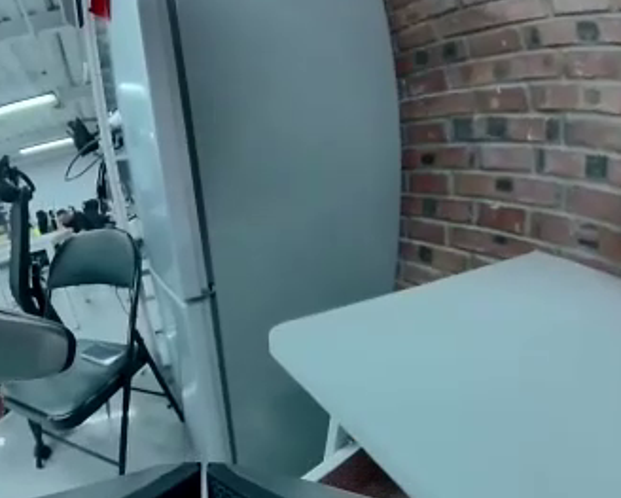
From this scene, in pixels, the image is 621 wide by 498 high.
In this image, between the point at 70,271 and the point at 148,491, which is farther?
the point at 70,271

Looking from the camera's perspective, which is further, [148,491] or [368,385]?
[368,385]

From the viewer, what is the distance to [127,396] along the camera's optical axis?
2.015 ft

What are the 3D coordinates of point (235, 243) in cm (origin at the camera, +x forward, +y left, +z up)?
(48.7, 12.5, 1.2)

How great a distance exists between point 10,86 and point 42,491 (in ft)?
13.837

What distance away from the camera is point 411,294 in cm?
31.9

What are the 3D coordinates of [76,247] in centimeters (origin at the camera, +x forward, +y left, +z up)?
(75.0, 75.3, 4.5)

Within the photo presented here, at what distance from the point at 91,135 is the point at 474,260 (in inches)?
47.38

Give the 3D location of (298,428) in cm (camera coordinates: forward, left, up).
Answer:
(68.2, 0.7, -47.3)

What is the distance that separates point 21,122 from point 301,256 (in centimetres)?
455.5

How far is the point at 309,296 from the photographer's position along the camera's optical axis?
23.98 inches

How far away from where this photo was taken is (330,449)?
25.2 centimetres

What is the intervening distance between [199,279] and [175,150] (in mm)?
211

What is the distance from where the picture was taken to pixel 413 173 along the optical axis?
0.772 m

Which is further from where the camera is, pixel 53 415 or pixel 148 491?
pixel 53 415

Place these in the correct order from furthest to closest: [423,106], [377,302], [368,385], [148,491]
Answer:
[423,106], [377,302], [368,385], [148,491]

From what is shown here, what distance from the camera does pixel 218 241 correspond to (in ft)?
1.533

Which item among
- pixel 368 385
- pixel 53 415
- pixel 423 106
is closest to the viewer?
pixel 368 385

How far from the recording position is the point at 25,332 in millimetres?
72

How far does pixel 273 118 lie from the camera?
501 mm

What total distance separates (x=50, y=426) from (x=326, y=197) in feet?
2.672

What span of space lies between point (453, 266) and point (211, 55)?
2.172 ft

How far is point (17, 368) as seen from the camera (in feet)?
0.220
